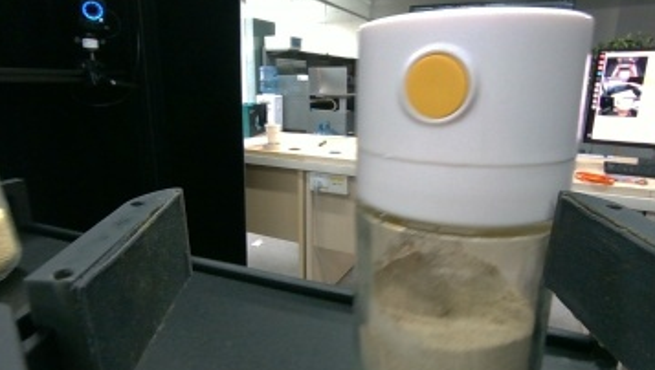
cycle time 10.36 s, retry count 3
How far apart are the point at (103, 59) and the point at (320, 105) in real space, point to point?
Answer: 3.78 meters or so.
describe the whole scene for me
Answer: A clear container with a white lid and a round yellow-orange button stands close to the camera, partly filled with beige powder, with dark gripper jaws on either side. Behind it is an office or lab area with a light-topped counter, a screen and some greenery. The left side is mostly black, with a small glowing blue ring near the top.
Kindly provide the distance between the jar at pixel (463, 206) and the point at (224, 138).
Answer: About 1.50 meters, straight-line.
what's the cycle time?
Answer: The cycle time is 10.36 s.
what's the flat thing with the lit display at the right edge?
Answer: It's a computer monitor.
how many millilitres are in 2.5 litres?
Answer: There are 2500 millilitres in 2.5 litres.
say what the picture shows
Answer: A close-up of a white-lidded clear container of beige powder between dark gripper jaws, with an office-like room behind it.
